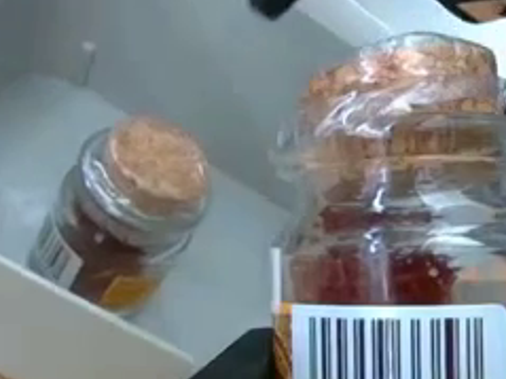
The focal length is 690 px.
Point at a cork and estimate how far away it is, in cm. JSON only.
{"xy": [153, 155], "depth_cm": 18.5}
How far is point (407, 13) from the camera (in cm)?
36.5
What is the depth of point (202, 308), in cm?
24.0
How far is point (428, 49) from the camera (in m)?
0.086
